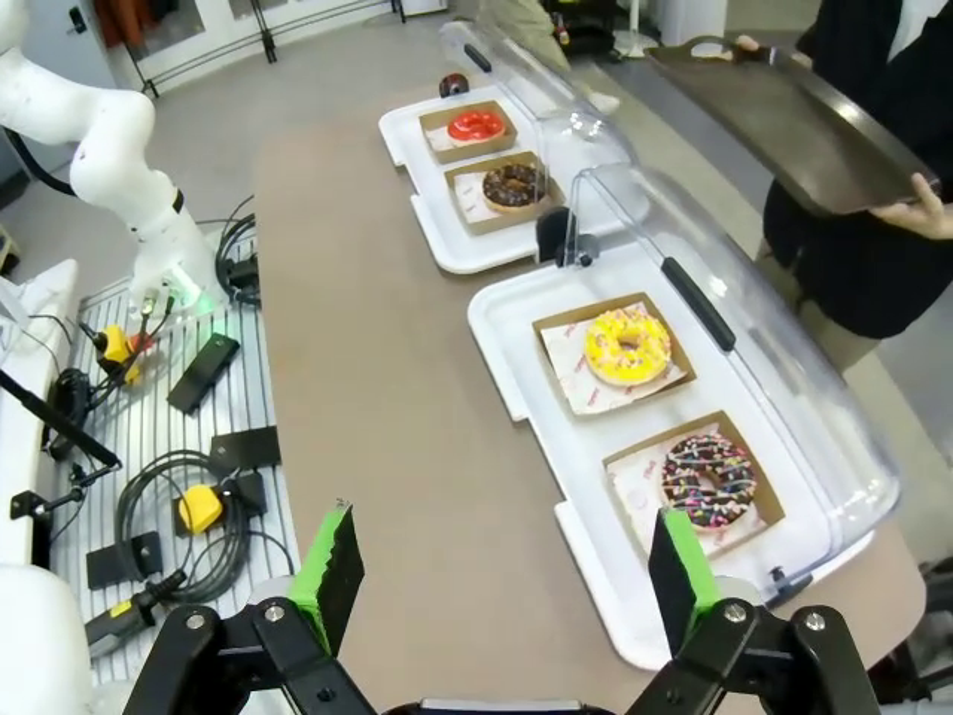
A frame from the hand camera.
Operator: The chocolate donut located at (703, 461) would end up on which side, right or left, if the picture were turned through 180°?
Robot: Left.
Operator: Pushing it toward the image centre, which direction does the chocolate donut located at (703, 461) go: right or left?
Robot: Left.
